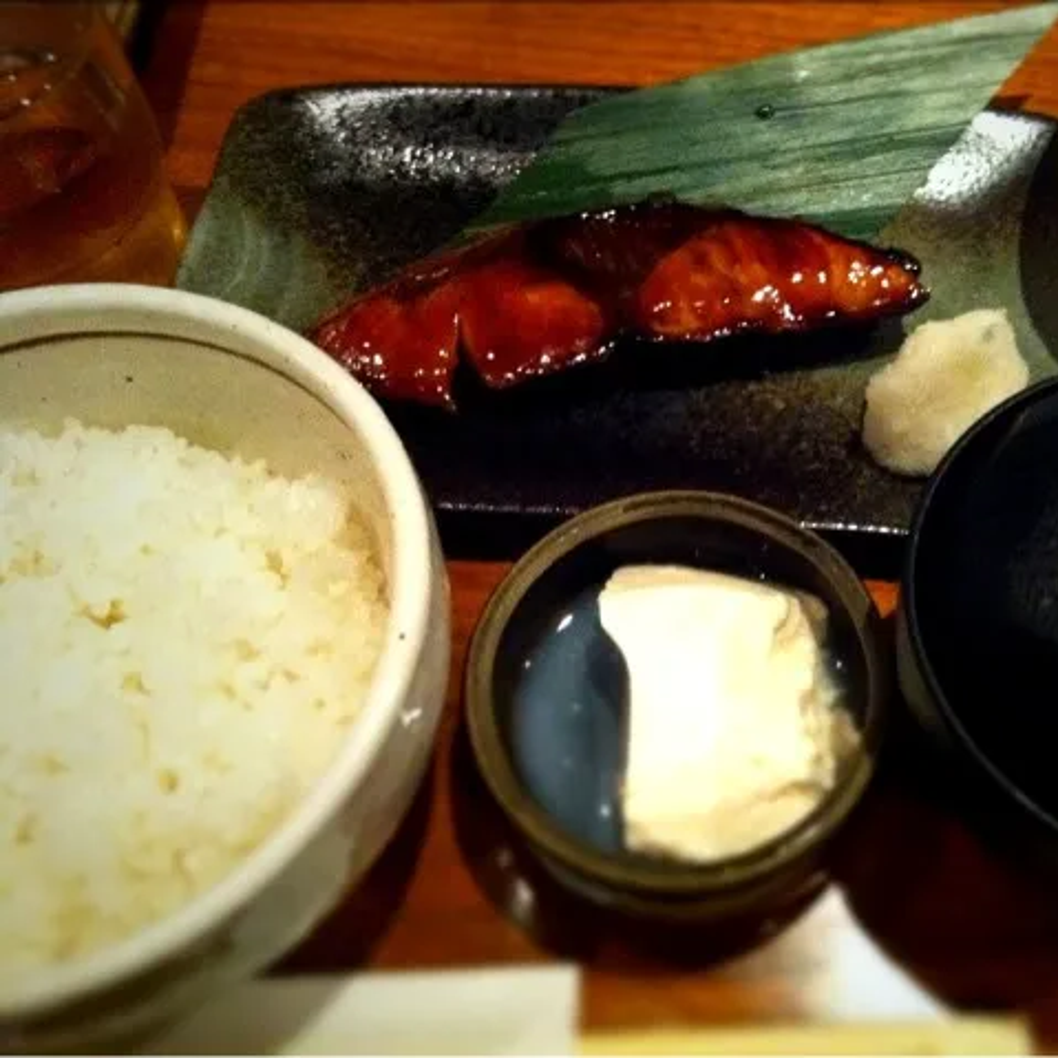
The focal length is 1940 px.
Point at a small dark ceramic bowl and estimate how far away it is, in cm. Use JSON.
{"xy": [586, 688], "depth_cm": 38.8}
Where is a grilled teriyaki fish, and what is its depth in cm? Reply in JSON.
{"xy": [608, 297], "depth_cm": 44.7}
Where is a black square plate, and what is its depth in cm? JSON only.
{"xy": [608, 431], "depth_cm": 43.8}
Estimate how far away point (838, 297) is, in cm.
44.6
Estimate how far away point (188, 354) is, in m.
0.396
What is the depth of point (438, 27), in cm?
53.4
